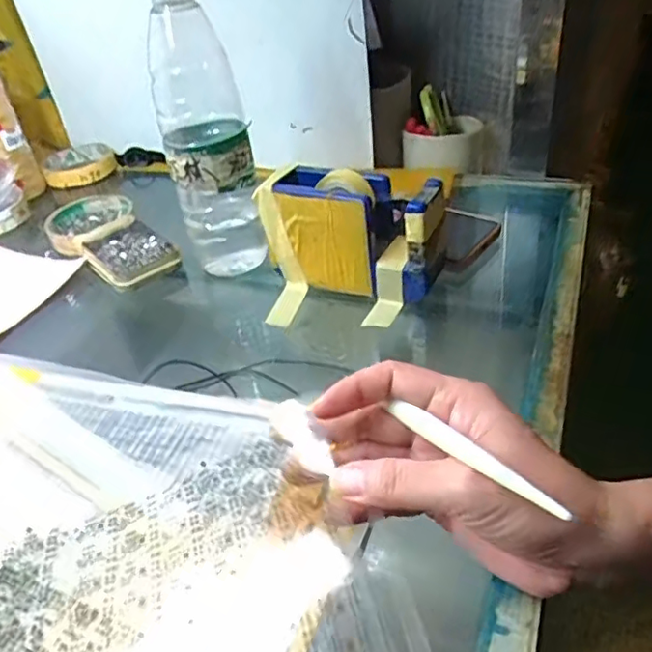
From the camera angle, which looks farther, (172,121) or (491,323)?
(491,323)

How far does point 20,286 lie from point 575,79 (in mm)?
746

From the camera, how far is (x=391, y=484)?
0.816ft

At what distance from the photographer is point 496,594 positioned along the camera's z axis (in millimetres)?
271

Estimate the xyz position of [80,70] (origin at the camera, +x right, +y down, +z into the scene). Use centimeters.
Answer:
(-29.3, -30.6, 72.1)

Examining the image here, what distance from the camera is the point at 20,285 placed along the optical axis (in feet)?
1.786

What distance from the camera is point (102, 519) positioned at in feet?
1.020

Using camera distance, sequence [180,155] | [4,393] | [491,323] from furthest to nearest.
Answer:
[491,323] → [180,155] → [4,393]

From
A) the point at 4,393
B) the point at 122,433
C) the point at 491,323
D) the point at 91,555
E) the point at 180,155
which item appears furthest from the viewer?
the point at 491,323

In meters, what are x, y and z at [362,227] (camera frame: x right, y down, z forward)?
(0.026, -0.070, 0.425)

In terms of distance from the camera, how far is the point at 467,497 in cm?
23.4

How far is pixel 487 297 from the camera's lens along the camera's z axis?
69.0 cm

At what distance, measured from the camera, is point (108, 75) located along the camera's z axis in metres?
0.707

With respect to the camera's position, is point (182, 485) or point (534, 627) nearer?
point (534, 627)

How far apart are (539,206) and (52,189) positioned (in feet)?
1.852

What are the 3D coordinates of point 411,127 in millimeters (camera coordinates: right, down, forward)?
(91, -213, 641)

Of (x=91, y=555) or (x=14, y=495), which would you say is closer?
(x=91, y=555)

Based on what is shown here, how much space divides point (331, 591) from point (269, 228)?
286 millimetres

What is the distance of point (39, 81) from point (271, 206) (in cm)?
48.5

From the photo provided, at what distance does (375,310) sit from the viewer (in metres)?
0.455

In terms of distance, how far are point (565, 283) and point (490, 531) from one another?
0.863 feet

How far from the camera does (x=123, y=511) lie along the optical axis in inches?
12.24

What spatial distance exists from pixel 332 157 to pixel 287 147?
58 millimetres
